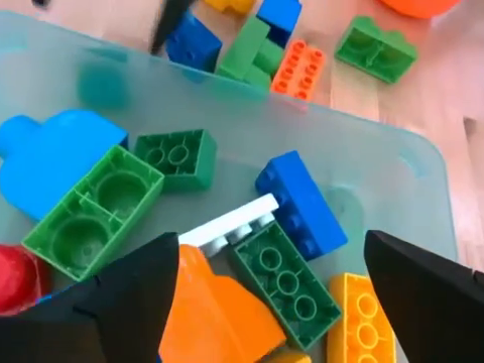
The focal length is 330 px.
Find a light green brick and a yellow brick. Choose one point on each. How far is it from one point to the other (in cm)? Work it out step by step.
Light green brick: pixel (96, 211), depth ≈ 15.7 cm
Yellow brick: pixel (364, 318), depth ≈ 18.5 cm
Gap across the image ≈ 15.4 cm
Depth gap = 18.5 − 15.7 = 2.8 cm
Total distance = √(gap across the image² + depth gap²) = √(15.4² + 2.8²) = 15.7 cm
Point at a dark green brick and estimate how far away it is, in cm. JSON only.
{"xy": [282, 284], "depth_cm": 18.7}
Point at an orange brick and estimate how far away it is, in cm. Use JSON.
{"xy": [212, 318], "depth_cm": 14.8}
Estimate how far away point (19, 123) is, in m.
0.171
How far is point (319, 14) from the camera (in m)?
0.320
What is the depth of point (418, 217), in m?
0.193
